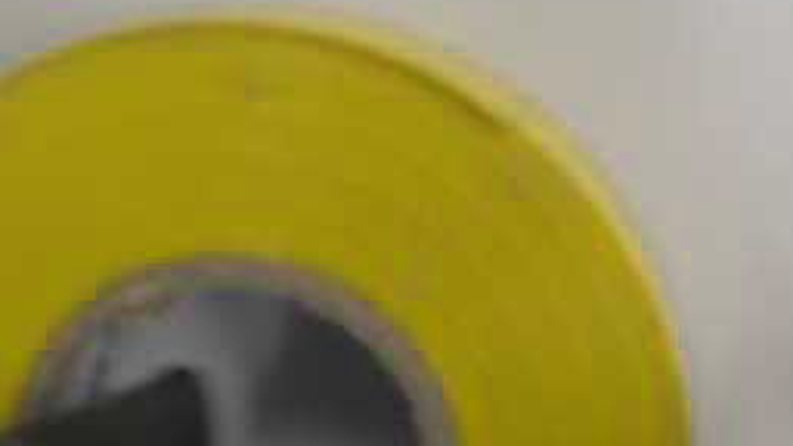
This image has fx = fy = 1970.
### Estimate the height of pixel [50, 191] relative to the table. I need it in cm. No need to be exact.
2 centimeters.

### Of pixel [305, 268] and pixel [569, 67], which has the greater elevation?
Pixel [305, 268].

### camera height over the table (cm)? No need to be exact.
18 centimeters.

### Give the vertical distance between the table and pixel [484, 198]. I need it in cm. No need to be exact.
2 centimeters.

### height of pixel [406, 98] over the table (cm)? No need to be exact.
2 centimeters.

